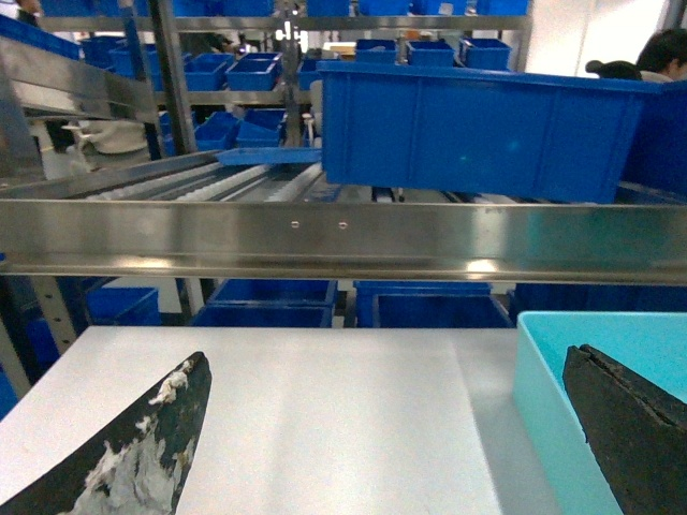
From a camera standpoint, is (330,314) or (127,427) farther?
(330,314)

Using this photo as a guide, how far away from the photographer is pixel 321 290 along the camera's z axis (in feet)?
3.91

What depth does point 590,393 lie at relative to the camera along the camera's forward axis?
0.307 feet

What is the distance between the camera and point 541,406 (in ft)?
1.28

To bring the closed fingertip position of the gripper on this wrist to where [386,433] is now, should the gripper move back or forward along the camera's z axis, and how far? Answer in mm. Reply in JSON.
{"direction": "forward", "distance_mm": 334}

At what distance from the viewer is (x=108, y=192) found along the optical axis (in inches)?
28.23

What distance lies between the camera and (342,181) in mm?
652

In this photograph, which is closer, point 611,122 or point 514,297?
point 611,122

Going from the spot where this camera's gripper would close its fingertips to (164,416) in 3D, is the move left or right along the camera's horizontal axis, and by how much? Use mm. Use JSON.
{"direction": "left", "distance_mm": 43}

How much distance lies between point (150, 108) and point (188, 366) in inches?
48.05

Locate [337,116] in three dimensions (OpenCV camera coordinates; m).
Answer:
(-0.023, -0.219, 0.623)

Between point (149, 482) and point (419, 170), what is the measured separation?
2.044ft

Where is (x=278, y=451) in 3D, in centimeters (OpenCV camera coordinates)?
(-7.2, 17.6, 41.6)

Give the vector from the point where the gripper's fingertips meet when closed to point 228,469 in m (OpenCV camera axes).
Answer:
(-0.124, 0.163, 0.298)

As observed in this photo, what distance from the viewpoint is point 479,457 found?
1.341 ft

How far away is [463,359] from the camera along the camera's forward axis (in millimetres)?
532

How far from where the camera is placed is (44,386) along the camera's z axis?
0.50m

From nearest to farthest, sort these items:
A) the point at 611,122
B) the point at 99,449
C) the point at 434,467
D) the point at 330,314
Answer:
the point at 99,449, the point at 434,467, the point at 611,122, the point at 330,314

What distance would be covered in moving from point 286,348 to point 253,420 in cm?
12.2

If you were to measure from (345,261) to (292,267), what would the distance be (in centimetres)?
6.7

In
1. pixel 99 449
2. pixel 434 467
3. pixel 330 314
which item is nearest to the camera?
pixel 99 449

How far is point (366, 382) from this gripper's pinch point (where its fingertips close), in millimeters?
414

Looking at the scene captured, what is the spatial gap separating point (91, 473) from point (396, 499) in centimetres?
35.9

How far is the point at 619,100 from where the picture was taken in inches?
23.20

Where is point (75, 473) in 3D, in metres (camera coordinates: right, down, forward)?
(-0.041, 0.031, 0.064)

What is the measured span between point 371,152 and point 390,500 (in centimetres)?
46.3

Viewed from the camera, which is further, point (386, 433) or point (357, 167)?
point (357, 167)
